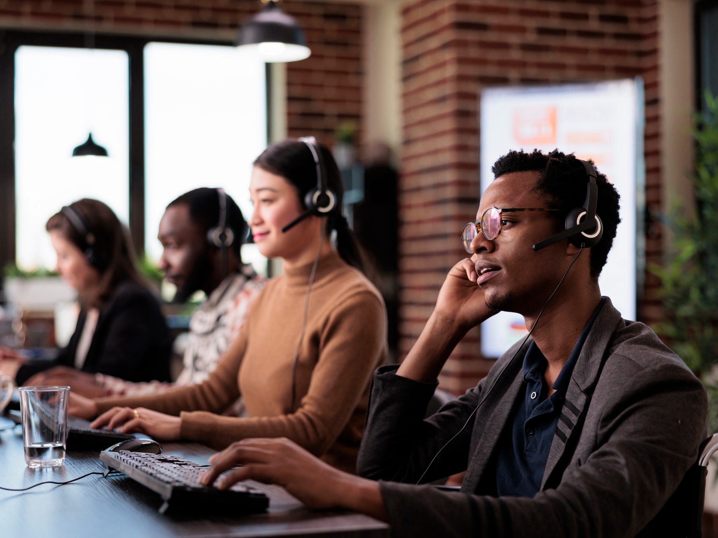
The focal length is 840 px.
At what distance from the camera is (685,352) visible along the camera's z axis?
354 cm

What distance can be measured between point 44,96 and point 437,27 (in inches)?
106

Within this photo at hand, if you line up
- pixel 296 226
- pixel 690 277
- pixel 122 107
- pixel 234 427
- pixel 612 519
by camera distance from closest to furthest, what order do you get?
pixel 612 519 → pixel 234 427 → pixel 296 226 → pixel 690 277 → pixel 122 107

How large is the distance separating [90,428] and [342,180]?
3.01 feet

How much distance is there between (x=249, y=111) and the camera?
5.73m

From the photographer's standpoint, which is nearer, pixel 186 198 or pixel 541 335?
pixel 541 335

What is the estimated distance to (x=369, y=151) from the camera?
5.19 m

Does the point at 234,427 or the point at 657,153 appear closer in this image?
the point at 234,427

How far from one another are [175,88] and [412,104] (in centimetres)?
191

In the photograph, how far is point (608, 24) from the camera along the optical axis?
4334 mm

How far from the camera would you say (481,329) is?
3953mm

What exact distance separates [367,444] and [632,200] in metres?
2.67

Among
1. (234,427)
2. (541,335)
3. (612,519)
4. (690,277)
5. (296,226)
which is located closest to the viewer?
(612,519)

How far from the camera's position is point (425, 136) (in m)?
4.33

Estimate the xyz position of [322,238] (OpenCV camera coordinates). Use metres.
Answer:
(-0.09, -0.08, 2.10)

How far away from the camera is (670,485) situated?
106 centimetres

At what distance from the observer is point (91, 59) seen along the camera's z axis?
5445 millimetres

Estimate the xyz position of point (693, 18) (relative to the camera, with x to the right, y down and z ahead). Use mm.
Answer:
(1692, -1271, 4290)

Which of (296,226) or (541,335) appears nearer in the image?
(541,335)

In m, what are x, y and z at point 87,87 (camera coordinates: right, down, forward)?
(-1.77, -1.18, 5.46)

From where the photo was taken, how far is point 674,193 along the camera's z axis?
4.17m

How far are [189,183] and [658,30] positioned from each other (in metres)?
3.03

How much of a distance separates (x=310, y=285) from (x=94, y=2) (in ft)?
13.2
